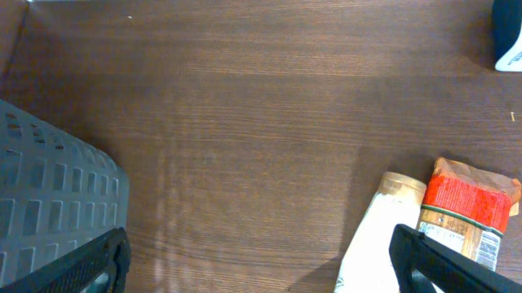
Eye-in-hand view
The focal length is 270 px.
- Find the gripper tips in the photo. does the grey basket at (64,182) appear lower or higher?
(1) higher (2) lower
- 1
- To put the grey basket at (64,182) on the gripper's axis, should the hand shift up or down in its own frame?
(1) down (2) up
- 1
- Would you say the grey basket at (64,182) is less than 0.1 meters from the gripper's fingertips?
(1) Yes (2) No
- 2
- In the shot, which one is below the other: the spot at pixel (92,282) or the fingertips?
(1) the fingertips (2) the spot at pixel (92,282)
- 2
